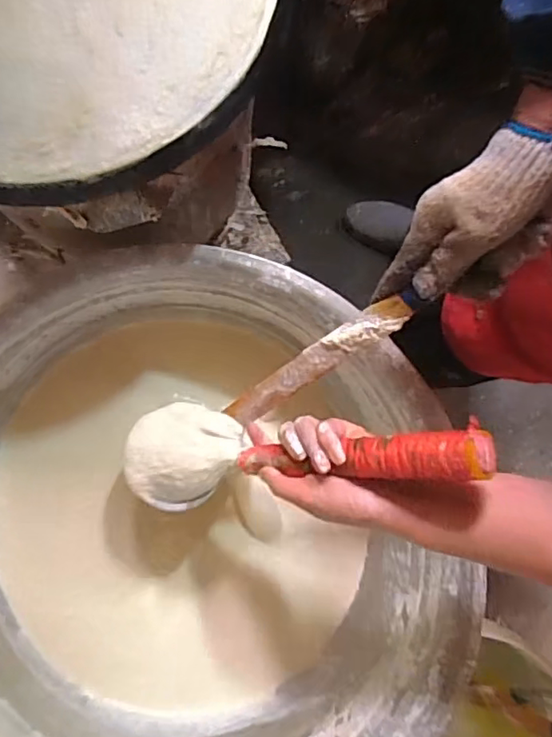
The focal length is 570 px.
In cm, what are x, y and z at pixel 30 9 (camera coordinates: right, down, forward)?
(-19.7, -28.8, 39.7)

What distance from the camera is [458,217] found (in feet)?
1.346

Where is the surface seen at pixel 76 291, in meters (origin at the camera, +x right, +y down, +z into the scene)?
(-0.214, -0.084, 0.568)

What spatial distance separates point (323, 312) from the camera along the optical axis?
57.8 centimetres

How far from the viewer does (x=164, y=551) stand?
719mm

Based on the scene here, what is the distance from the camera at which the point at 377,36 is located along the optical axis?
1280mm

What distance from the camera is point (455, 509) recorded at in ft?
1.436

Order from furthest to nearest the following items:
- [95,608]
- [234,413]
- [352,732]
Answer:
[95,608]
[352,732]
[234,413]

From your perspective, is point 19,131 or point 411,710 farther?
point 411,710

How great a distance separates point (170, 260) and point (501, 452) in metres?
1.140

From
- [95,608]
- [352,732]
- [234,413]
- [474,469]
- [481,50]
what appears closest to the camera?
[474,469]

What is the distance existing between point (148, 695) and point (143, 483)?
29.6cm

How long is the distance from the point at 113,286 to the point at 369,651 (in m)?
0.487

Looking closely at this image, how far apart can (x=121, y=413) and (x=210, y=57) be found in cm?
42.9

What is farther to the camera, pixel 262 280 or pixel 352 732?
pixel 352 732

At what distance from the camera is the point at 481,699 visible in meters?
0.870

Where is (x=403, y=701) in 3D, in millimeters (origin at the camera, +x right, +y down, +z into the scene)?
(114, 310, 609)

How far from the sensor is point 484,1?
1.289 metres

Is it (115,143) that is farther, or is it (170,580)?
(170,580)

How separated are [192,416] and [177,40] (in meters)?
0.355

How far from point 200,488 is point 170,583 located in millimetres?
207

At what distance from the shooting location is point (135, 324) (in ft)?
2.262

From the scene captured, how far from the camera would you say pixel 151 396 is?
2.305 feet
